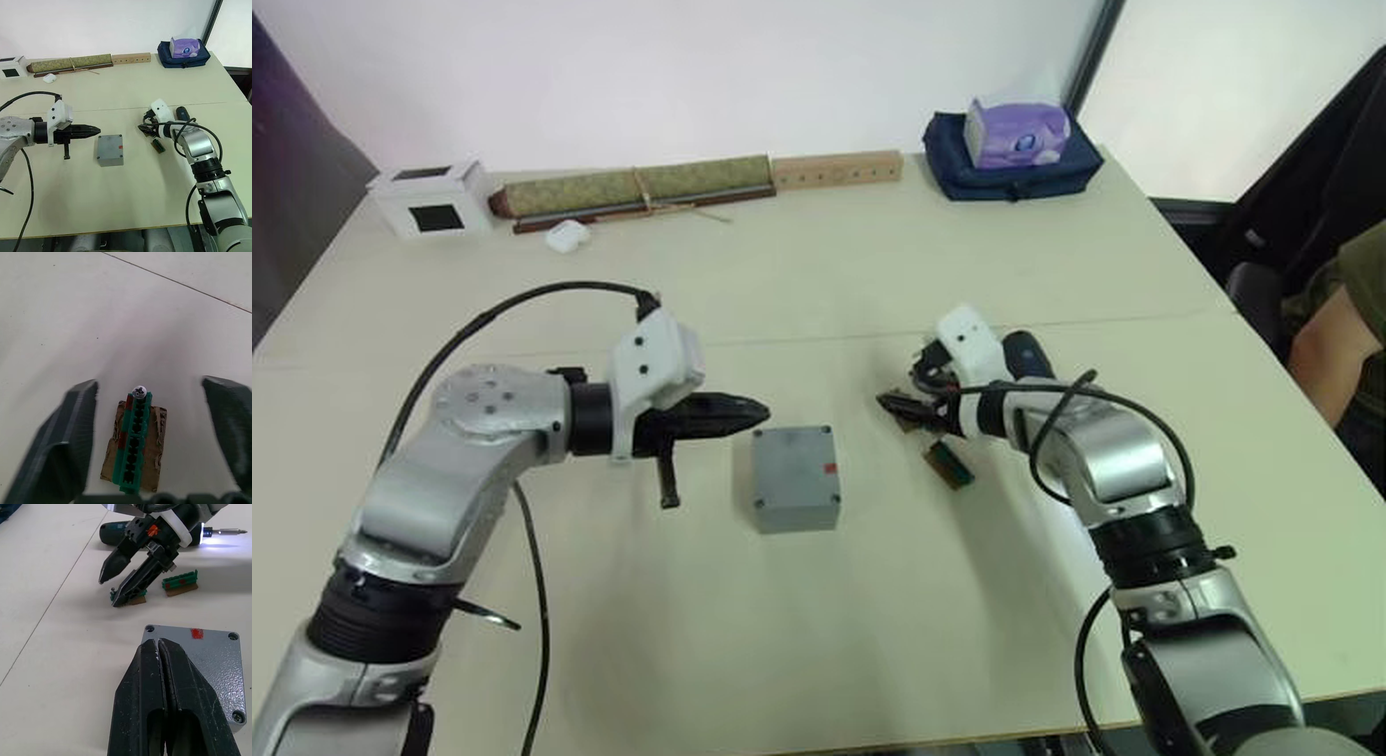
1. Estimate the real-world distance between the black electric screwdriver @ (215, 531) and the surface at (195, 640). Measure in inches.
9.8 inches
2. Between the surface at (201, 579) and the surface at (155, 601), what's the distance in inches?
2.7 inches
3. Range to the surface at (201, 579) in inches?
10.0 inches
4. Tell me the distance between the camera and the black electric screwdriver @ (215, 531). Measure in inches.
12.3 inches
